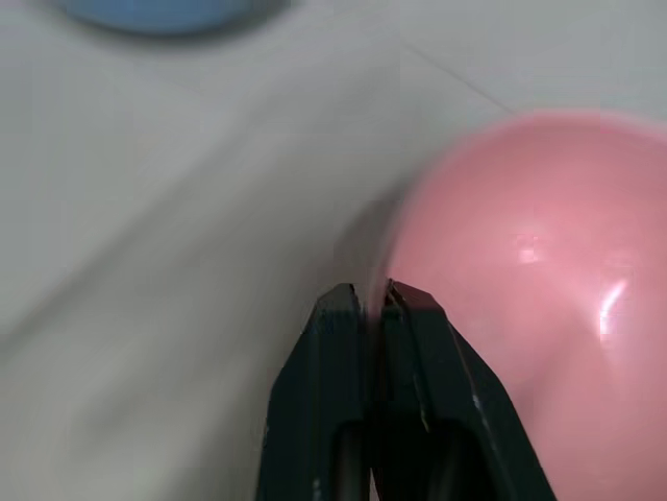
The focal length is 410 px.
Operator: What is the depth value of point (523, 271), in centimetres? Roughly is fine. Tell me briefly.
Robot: Somewhere near 13 cm.
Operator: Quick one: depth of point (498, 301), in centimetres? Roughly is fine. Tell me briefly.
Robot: 13 cm.
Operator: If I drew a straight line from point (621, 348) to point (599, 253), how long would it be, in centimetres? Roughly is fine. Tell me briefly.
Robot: About 3 cm apart.
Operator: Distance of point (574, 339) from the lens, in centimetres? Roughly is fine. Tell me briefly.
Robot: 14 cm or so.
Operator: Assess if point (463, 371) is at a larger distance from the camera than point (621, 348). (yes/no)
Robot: No
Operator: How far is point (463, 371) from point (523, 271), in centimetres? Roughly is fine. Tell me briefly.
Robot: Around 8 cm.
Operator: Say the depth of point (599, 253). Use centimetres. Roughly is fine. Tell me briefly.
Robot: Looks like 13 cm.
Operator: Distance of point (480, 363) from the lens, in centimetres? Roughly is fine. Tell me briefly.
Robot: I'd estimate 7 cm.
